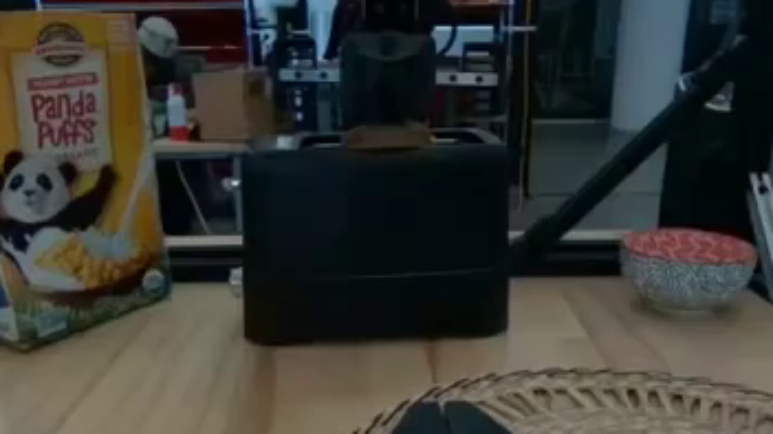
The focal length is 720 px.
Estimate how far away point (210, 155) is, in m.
2.79
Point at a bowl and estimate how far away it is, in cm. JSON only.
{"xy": [688, 267], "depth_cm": 62.2}
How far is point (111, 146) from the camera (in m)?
0.64
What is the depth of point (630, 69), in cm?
519.1
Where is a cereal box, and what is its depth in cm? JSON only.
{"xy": [38, 102], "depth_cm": 56.4}
